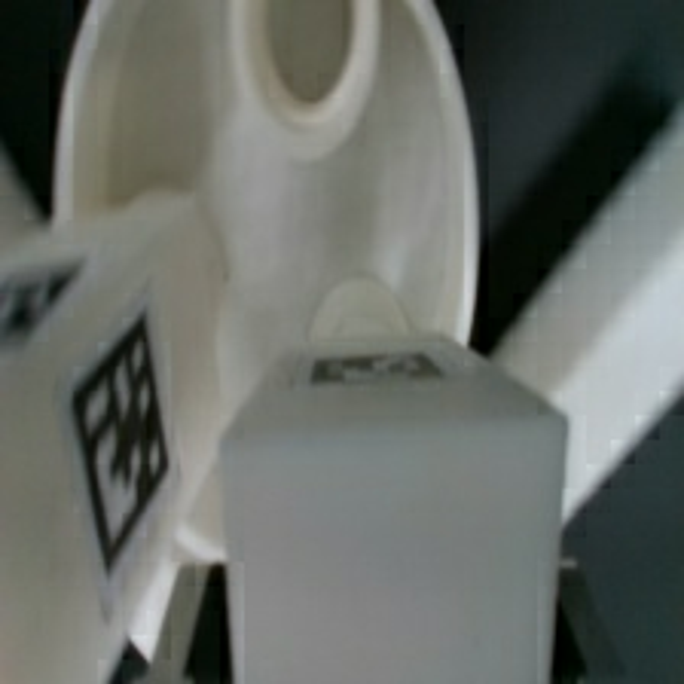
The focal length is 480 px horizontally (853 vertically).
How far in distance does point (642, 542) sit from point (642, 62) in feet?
0.302

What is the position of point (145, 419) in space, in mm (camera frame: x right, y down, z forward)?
(-40, 9, 95)

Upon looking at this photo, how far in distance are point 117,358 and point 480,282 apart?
4.02 inches

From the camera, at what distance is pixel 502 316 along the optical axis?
0.491 ft

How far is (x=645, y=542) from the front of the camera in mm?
168

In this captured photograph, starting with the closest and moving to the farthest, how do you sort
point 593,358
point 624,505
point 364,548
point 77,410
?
point 364,548 < point 77,410 < point 593,358 < point 624,505

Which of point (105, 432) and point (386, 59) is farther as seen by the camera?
point (386, 59)

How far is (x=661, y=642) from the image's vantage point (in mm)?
178

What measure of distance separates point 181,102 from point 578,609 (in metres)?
0.111

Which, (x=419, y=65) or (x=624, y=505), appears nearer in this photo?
(x=419, y=65)

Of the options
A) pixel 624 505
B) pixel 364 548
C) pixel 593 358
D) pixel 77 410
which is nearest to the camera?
pixel 364 548

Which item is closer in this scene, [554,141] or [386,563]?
[386,563]

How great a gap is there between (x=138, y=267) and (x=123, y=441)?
22 millimetres

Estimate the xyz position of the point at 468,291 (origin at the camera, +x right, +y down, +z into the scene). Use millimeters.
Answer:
(32, -7, 125)

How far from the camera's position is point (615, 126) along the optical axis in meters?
0.137

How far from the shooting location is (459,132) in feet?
0.365

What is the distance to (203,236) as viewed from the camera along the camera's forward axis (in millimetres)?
129

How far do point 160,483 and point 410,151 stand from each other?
77 millimetres

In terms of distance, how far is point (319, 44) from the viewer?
12.6 cm

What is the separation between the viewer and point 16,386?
0.072 m

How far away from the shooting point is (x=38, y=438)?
0.074m

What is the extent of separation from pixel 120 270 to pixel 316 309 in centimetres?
5.6

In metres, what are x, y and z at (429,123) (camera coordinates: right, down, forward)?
(0.021, -0.031, 0.123)
